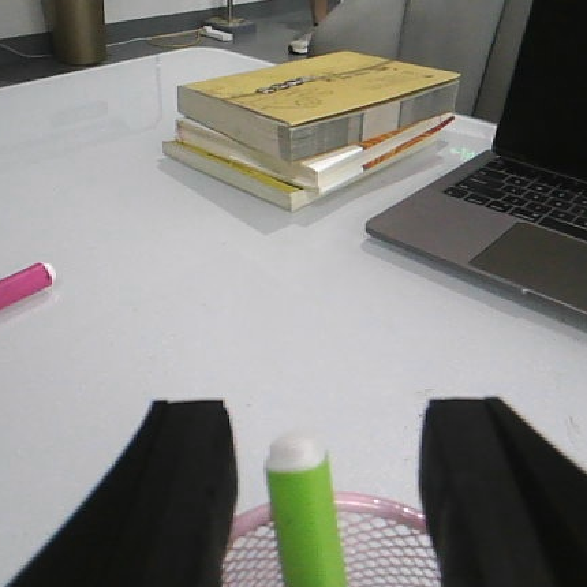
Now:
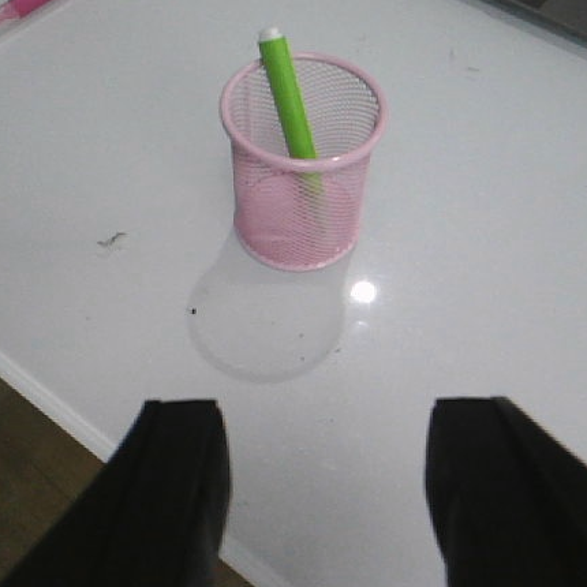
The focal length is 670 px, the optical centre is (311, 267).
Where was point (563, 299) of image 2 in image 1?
out of view
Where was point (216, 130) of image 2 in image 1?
hidden
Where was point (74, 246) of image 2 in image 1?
out of view
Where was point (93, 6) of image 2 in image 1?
[18, 340]
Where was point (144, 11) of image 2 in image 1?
[93, 348]
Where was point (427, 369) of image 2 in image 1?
out of view
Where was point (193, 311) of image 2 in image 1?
out of view
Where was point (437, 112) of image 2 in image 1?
hidden
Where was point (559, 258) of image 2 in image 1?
out of view
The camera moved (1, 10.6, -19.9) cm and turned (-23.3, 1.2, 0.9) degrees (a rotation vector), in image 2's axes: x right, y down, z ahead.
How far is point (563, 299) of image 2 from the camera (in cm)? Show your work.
Match in image 1: out of view, so can't triangulate
Depth ≈ 41.2 cm
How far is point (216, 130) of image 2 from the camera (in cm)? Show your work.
Match in image 1: hidden, so can't triangulate
Depth ≈ 47.9 cm
